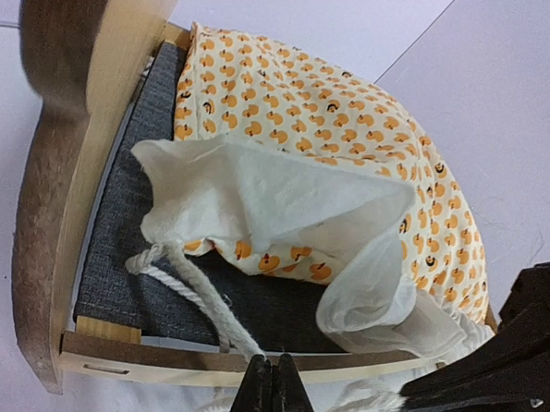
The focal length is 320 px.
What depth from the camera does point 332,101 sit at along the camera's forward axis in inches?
12.10

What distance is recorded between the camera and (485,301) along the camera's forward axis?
0.311 metres

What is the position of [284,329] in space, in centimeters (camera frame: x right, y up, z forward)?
(0.6, -8.3, 20.3)

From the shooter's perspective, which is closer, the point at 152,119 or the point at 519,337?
the point at 519,337

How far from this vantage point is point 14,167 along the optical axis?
0.697 ft

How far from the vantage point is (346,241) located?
18.9 centimetres

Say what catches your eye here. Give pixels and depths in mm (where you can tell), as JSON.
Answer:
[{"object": "white ruffle", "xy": [264, 201], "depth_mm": 141}, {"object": "white cord", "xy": [196, 290]}]

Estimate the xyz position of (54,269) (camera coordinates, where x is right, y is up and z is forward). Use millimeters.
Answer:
(-41, -12, 48)

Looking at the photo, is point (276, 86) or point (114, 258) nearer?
point (114, 258)

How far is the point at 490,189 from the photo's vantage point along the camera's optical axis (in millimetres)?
625

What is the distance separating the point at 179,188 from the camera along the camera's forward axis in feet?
0.510

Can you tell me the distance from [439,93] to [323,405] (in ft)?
2.520

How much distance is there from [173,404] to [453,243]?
0.988 ft

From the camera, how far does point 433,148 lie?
12.65 inches

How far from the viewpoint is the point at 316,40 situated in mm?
635

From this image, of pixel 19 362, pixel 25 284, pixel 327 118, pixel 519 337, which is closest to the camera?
pixel 25 284

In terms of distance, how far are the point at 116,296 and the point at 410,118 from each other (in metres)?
0.327

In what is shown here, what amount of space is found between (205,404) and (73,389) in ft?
0.319
